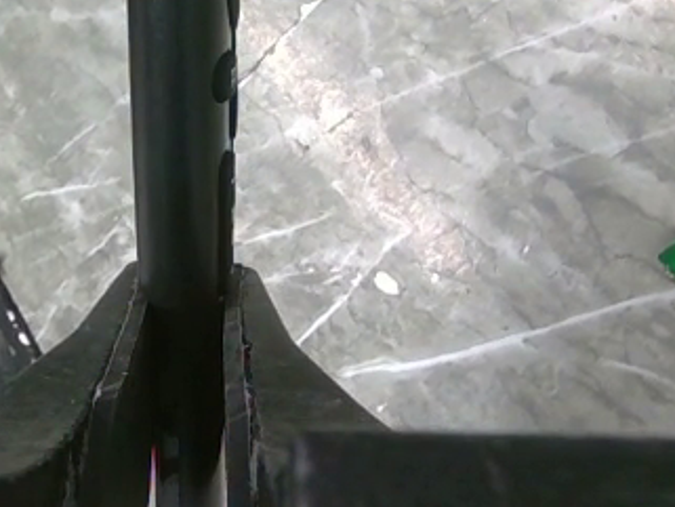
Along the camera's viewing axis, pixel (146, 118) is 11 cm out.
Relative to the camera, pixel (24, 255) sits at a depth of 33 cm.
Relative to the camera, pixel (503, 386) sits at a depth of 25 cm.
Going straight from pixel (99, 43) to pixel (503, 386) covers 19 cm.
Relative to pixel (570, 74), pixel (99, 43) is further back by 7 cm.
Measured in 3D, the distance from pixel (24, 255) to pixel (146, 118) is 24 cm.
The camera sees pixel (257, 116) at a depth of 28 cm.
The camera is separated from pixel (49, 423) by 8 cm.
